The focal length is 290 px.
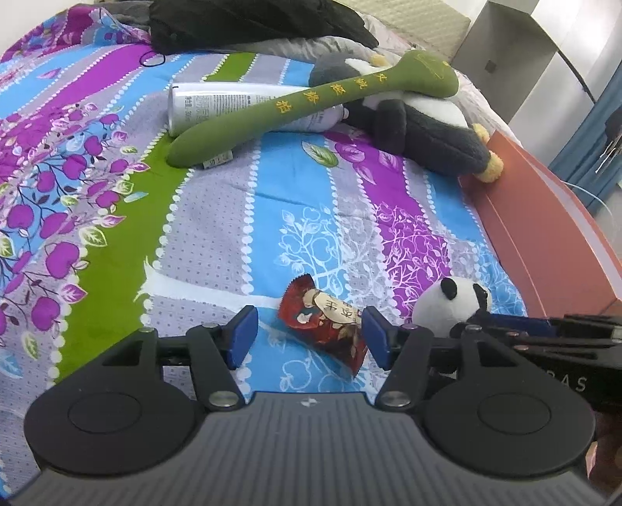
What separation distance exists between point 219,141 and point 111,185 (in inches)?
4.28

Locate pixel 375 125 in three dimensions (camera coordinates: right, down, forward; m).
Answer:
(0.090, -0.167, 0.377)

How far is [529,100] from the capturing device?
1391 mm

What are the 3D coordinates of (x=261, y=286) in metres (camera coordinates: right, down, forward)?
(-0.033, 0.027, 0.188)

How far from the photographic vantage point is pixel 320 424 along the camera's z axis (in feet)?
0.171

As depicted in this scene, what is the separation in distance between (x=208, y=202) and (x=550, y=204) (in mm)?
381

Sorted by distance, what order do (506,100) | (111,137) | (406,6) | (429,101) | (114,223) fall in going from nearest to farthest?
(114,223), (111,137), (429,101), (406,6), (506,100)

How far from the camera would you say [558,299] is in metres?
0.230

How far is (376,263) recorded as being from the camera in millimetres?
248

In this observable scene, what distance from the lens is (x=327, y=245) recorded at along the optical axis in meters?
0.240

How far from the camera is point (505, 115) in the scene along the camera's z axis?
159.3 cm

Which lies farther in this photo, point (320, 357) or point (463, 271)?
point (463, 271)

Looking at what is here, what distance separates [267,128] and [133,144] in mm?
136

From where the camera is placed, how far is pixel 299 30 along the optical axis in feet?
1.553

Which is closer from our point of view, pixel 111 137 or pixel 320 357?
pixel 320 357

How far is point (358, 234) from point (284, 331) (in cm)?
12.7

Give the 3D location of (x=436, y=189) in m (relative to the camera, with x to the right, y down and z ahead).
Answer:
(0.182, -0.080, 0.392)

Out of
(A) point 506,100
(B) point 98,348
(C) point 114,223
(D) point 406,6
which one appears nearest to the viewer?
(B) point 98,348

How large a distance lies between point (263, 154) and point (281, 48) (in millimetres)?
358

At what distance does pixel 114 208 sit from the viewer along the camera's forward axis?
0.168 m

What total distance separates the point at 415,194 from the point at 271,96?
8.73 inches

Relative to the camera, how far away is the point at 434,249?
27.5 cm

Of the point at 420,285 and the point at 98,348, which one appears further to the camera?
the point at 420,285
